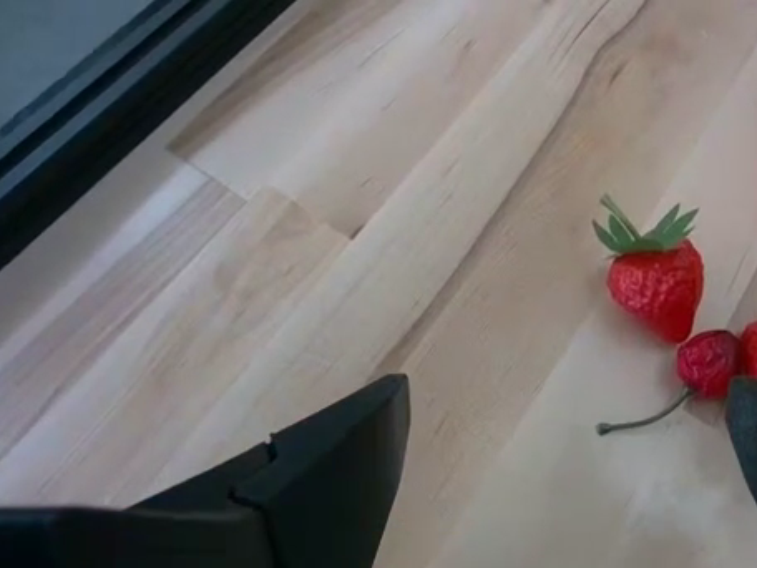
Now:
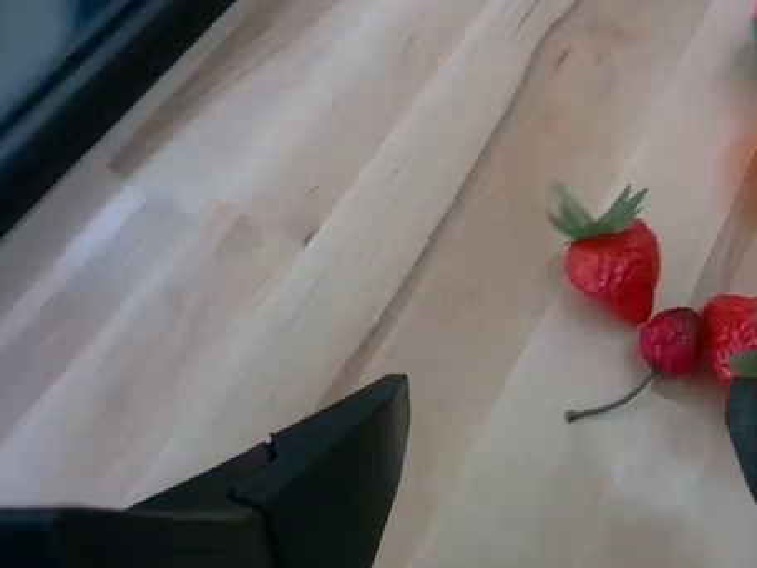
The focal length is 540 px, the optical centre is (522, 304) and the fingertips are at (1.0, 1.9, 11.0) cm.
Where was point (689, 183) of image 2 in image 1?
[736, 206]
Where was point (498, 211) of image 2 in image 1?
[546, 219]
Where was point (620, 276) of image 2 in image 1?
[664, 294]
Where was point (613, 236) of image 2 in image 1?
[660, 254]
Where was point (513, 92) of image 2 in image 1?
[567, 101]
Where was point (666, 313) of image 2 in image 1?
[705, 334]
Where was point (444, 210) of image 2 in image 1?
[492, 213]
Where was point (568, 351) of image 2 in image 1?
[605, 365]
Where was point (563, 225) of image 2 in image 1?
[609, 238]
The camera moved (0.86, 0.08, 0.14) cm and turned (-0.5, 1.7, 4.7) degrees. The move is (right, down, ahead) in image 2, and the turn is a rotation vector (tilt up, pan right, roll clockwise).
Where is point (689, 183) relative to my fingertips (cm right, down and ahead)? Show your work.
Same point in image 1: (736, 206)
Lens distortion: small
With the camera's turn undone = (736, 206) rotated by (0.5, -1.7, -4.7) degrees = (709, 186)
Disparity in x = 709 - 689 = 20 px
Pixels from centre = 709 - 522 = 187 px
Depth = (focal length * move right - pixels from centre * move ahead) / disparity = (540 * 0.86 - 187 * 0.14) / 20 = (464.4 - 26.18) / 20 = 438.22 / 20 = 21.9 cm
Right of the camera = (x - centre x) * depth / focal length = (689 - 522) * 21.9 / 540 = 6.8 cm
Down from the camera = (y - centre y) * depth / focal length = (183 - 304) * 21.9 / 540 = -4.9 cm
Offset = (right, down, depth) - fingertips = (6.8, -4.9, 21.9) - (1.0, 1.9, 11.0) = (5.8, -6.8, 10.9) cm
If I closed now, would that point be between the fingertips? no
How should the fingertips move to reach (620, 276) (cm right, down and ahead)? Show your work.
Same point in image 1: (664, 294)
Lens distortion: small
With the camera's turn undone = (664, 294) rotated by (0.5, -1.7, -4.7) degrees = (646, 279)
Disparity in x = 646 - 620 = 26 px
Pixels from centre = 646 - 522 = 124 px
Depth = (focal length * move right - pixels from centre * move ahead) / disparity = (540 * 0.86 - 124 * 0.14) / 26 = (464.4 - 17.36) / 26 = 447.04 / 26 = 17.2 cm
Right of the camera = (x - centre x) * depth / focal length = (620 - 522) * 17.2 / 540 = 3.1 cm
Down from the camera = (y - centre y) * depth / focal length = (276 - 304) * 17.2 / 540 = -0.9 cm
Offset = (right, down, depth) - fingertips = (3.1, -0.9, 17.2) - (1.0, 1.9, 11.0) = (2.1, -2.8, 6.2) cm
If I closed now, would that point be between the fingertips? no
